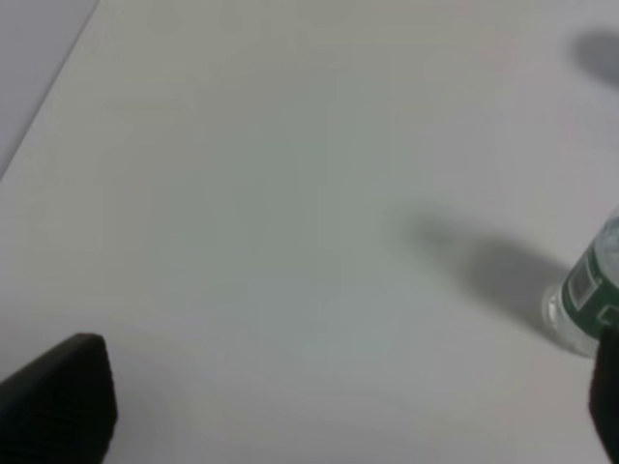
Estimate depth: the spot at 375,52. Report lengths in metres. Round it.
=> 0.53 m
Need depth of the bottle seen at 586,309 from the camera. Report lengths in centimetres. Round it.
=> 32 cm
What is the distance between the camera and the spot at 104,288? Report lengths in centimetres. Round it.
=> 37 cm
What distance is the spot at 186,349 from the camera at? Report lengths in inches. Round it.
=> 14 in
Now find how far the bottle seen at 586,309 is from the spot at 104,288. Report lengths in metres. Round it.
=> 0.28 m
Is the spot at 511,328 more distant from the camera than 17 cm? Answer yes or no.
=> Yes
